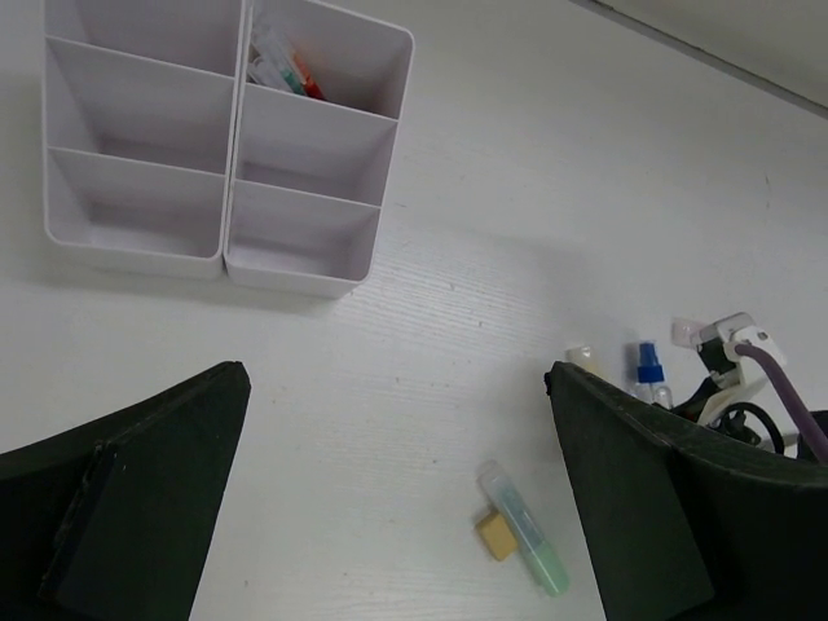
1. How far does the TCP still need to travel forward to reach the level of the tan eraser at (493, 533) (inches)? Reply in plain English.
In the pointing direction, the distance still to close between the jaws and the tan eraser at (493, 533) is 1.6 in.
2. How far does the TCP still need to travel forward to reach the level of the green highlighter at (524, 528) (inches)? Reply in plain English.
In the pointing direction, the distance still to close between the jaws and the green highlighter at (524, 528) is 1.8 in.
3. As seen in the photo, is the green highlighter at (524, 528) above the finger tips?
No.
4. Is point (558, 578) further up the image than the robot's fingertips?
No.
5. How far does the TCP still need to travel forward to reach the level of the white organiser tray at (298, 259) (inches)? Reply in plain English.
In the pointing direction, the distance still to close between the jaws and the white organiser tray at (298, 259) is 7.9 in.
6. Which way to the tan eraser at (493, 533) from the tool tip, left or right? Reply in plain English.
For alignment with the tan eraser at (493, 533), the direction of travel is right.
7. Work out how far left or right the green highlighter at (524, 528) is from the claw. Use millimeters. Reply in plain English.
In the left-right direction, the green highlighter at (524, 528) is displaced from the claw by 95 mm to the right.
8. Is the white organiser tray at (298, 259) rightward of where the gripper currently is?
No
